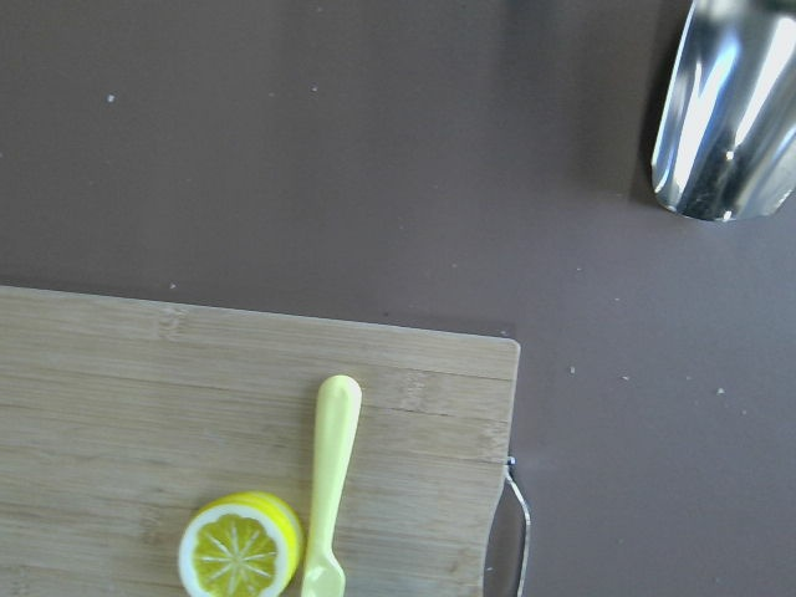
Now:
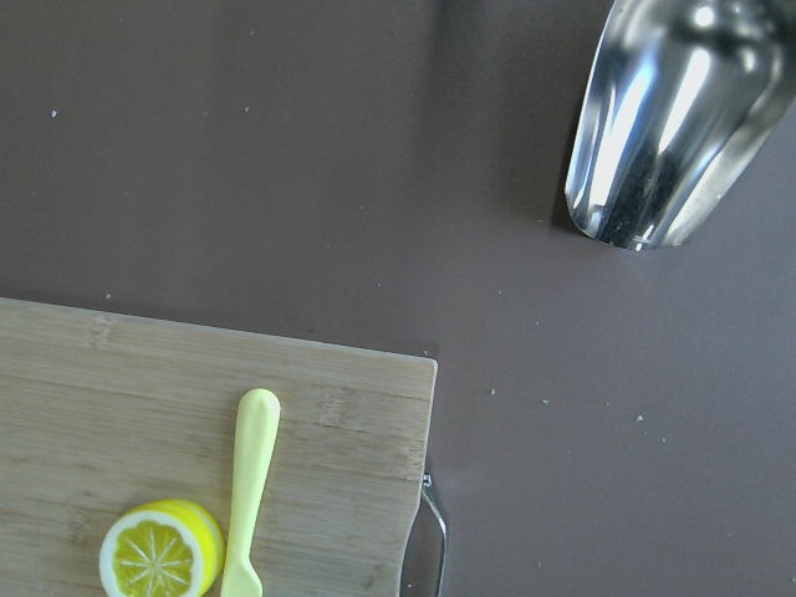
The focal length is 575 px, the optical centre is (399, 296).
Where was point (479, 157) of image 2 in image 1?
[554, 131]
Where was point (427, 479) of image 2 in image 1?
[510, 460]
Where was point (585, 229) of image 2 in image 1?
[665, 203]
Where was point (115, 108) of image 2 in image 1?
[172, 89]
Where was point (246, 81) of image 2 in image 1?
[311, 58]
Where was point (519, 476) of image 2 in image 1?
[600, 455]
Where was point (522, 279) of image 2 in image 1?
[600, 255]
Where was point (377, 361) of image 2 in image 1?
[458, 342]
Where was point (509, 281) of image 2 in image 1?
[587, 258]
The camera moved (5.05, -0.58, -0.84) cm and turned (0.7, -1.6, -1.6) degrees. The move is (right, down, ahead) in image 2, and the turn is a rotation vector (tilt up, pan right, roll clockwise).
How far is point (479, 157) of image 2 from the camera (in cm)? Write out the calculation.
Match in image 1: (554, 131)
Lens distortion: small
Corrected for the turn = (554, 131) rotated by (-0.7, 1.6, 1.6) degrees = (575, 142)
Shift in x = 575 - 479 = 96 px
Pixels from centre = 575 - 399 = 176 px
Depth = (focal length * move right - pixels from centre * move ahead) / shift = (575 * 5.05 - 176 * (-0.84)) / 96 = (2903.75 - (-147.84)) / 96 = 3051.59 / 96 = 31.8 cm
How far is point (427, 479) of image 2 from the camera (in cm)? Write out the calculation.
Match in image 1: (510, 460)
Lens distortion: small
Corrected for the turn = (510, 460) rotated by (-0.7, 1.6, 1.6) degrees = (522, 472)
Shift in x = 522 - 427 = 95 px
Pixels from centre = 522 - 399 = 123 px
Depth = (focal length * move right - pixels from centre * move ahead) / shift = (575 * 5.05 - 123 * (-0.84)) / 95 = (2903.75 - (-103.32)) / 95 = 3007.07 / 95 = 31.7 cm
